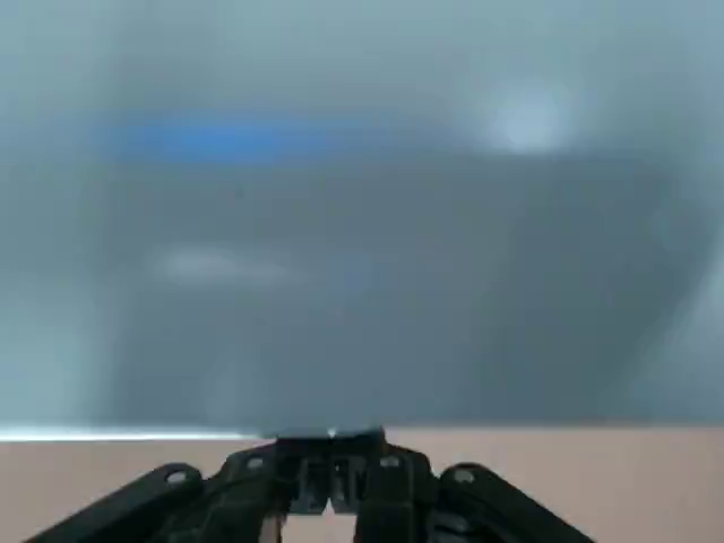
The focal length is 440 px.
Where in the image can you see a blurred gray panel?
[363,250]

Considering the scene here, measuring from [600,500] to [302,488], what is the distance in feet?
1.31

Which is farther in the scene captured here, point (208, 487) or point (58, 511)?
point (58, 511)

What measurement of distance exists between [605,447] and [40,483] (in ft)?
1.80

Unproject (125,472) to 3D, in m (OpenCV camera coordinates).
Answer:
(-0.238, 0.195, 0.430)

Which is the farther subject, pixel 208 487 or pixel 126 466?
pixel 126 466

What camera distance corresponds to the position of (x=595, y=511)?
15.68 inches

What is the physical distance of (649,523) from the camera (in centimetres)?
39.6

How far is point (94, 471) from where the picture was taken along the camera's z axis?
0.43 metres

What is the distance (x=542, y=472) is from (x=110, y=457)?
416mm

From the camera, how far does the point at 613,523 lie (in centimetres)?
39.8

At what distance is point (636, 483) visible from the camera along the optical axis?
0.39 m

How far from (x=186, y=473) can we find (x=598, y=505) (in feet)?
1.40

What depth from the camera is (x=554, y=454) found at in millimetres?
393

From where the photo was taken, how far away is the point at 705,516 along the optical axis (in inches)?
15.39

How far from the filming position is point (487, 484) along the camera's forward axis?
94mm

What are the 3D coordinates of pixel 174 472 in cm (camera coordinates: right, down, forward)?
(-4.3, 4.4, 9.8)
